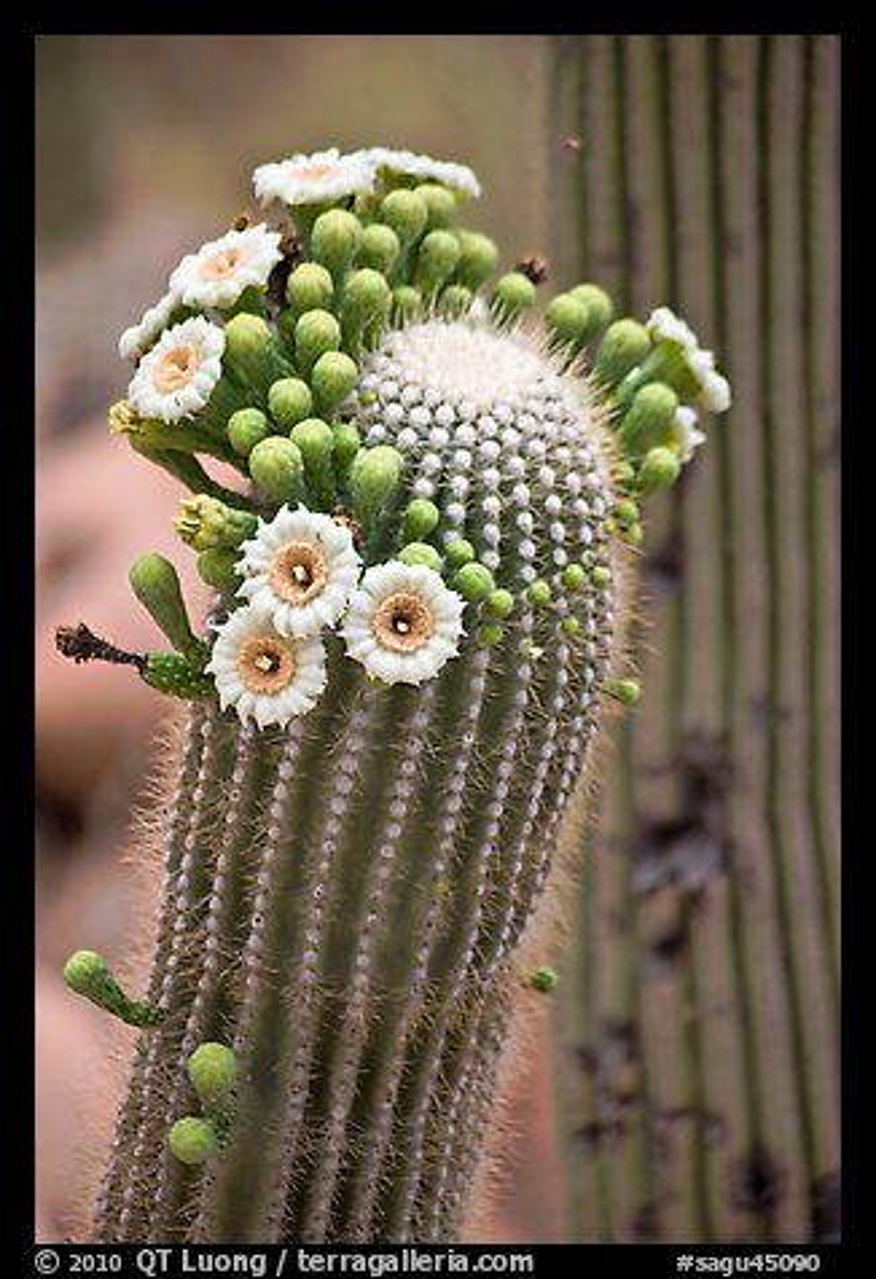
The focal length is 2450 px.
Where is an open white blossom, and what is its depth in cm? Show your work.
Location: (425, 170)
Edge pixels: (358, 151), (479, 184)
Size in pixels = √((479 − 358)² + (184 − 151)²) = 125 px
Actual size ≈ 8.4 cm
Distance from the camera = focal length × actual size ÷ size in pixels = 2450 × 8.4 ÷ 125 = 164.6 cm
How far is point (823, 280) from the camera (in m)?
2.31
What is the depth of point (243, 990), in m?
1.54
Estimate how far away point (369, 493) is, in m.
1.46
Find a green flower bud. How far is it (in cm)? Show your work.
Location: (165, 603)
Edge pixels: (141, 557), (202, 662)
Size in pixels = √((202 − 141)² + (662 − 557)²) = 121 px
Actual size ≈ 7.6 cm
Distance from the camera = focal length × actual size ÷ size in pixels = 2450 × 7.6 ÷ 121 = 153.9 cm
